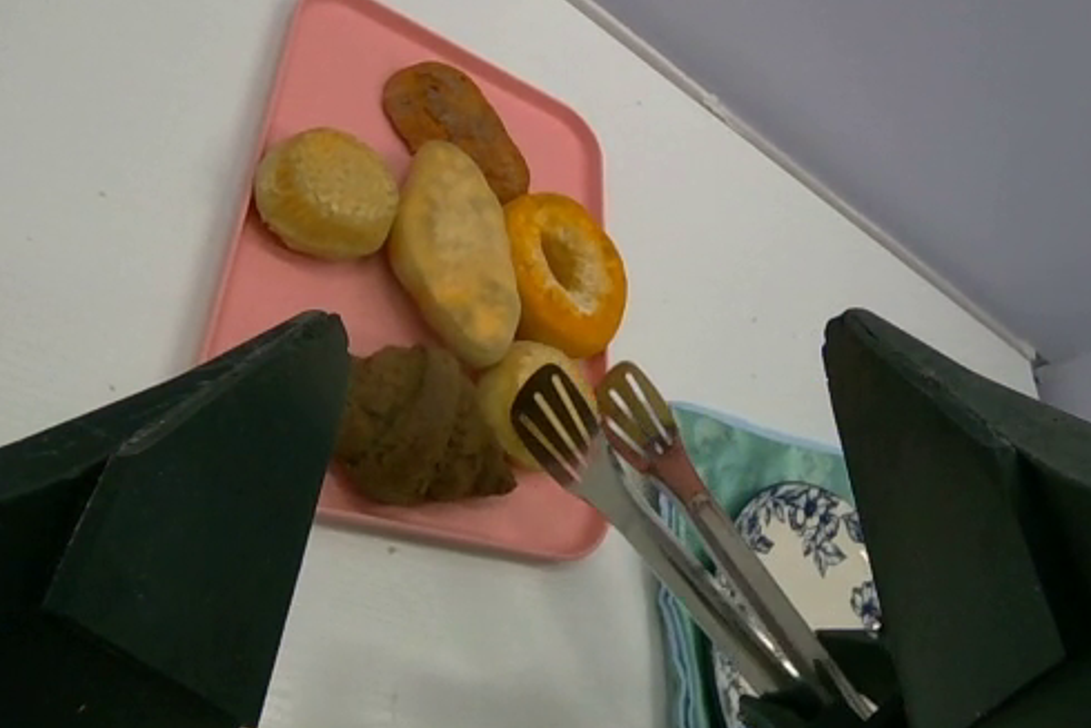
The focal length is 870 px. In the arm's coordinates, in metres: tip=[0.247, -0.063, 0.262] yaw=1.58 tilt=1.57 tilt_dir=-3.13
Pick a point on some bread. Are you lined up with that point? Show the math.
Bread: pixel (433, 101)
Going straight down, the gripper lands at: (135, 635)
Offset right in the image ≈ 0.059 m
Offset up in the image ≈ 0.287 m
Image right, in the arm's axes = (cos(yaw), sin(yaw)) = (cos(1.58), sin(1.58)) = (-0.009, 1.000)
Image up, in the arm's axes = (-sin(yaw), cos(yaw)) = (-1.000, -0.009)
Move = offset right × image right + offset up × image up = 0.059 × (-0.009, 1.000) + 0.287 × (-1.000, -0.009) = (-0.288, 0.056) m
Target = tip + move = (0.247, -0.063) + (-0.288, 0.056) = (-0.041, -0.007) m
Distance to move = √((-0.288)² + 0.056²) = 0.293 m
Lined up (within 0.02 m)? 0.293 ≥ 0.02, so no
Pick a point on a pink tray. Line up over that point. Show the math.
Pink tray: pixel (350, 43)
Going straight down, the gripper lands at: (135, 635)
Offset right in the image ≈ 0.011 m
Offset up in the image ≈ 0.321 m
Image right, in the arm's axes = (cos(yaw), sin(yaw)) = (cos(1.58), sin(1.58)) = (-0.009, 1.000)
Image up, in the arm's axes = (-sin(yaw), cos(yaw)) = (-1.000, -0.009)
Move = offset right × image right + offset up × image up = 0.011 × (-0.009, 1.000) + 0.321 × (-1.000, -0.009) = (-0.321, 0.008) m
Target = tip + move = (0.247, -0.063) + (-0.321, 0.008) = (-0.074, -0.055) m
Distance to move = √((-0.321)² + 0.008²) = 0.321 m
Lined up before moving (within 0.02 m)? 0.321 ≥ 0.02, so no
